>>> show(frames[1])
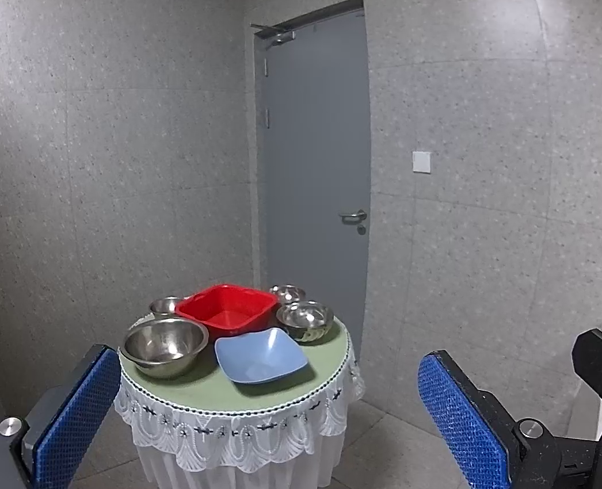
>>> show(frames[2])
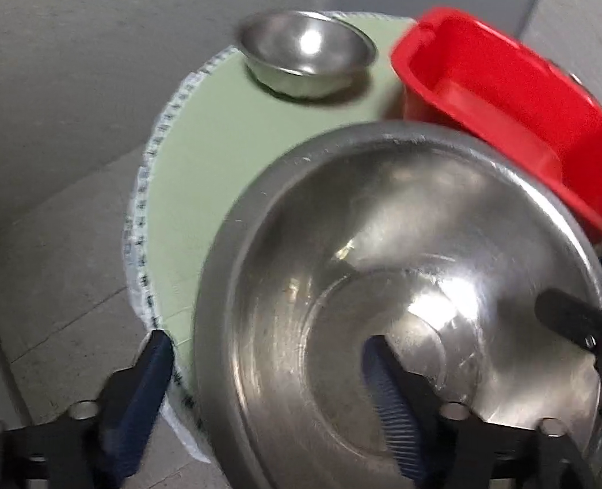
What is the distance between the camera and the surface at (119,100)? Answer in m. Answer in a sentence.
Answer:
The range from the camera to the surface at (119,100) is 0.97 m.
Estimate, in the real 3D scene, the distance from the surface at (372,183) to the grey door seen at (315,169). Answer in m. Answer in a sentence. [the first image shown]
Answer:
The grey door seen at (315,169) lies at a distance from the surface at (372,183) of about 0.41 m.
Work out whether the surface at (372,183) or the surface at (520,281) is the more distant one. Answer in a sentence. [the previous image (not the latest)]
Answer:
Out of the surface at (372,183) and the surface at (520,281), the one further from the camera is the surface at (372,183).
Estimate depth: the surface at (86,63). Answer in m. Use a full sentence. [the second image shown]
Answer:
The distance between the camera and the surface at (86,63) comes out to 0.78 m.
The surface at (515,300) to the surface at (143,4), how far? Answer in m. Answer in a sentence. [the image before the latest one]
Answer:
The 3D distance between the surface at (515,300) and the surface at (143,4) comes to 2.37 m.
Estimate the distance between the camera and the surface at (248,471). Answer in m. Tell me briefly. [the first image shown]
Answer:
The surface at (248,471) is at a depth of 0.61 m.
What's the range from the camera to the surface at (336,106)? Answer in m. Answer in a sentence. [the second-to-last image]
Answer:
From the look of it, the surface at (336,106) is 1.81 m from the camera.
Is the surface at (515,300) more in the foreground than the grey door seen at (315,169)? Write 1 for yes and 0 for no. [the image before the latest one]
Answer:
1
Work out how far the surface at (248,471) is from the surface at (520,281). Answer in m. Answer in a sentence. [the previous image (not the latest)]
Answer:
The direct distance between the surface at (248,471) and the surface at (520,281) works out to 1.29 m.
